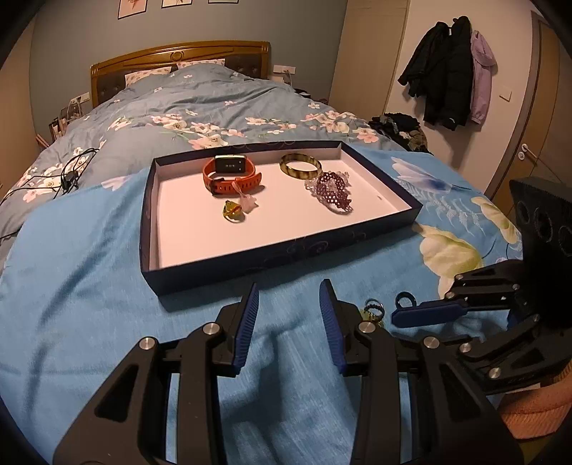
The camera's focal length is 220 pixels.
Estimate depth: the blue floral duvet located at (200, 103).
about 864 mm
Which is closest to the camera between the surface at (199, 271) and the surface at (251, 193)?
the surface at (199, 271)
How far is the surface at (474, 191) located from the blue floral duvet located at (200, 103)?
about 1122 mm
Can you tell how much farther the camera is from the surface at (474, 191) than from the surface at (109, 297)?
about 267 mm
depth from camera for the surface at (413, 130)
about 1407 mm
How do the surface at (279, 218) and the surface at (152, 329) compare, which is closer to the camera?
the surface at (152, 329)
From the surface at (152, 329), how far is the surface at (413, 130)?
about 1887 mm
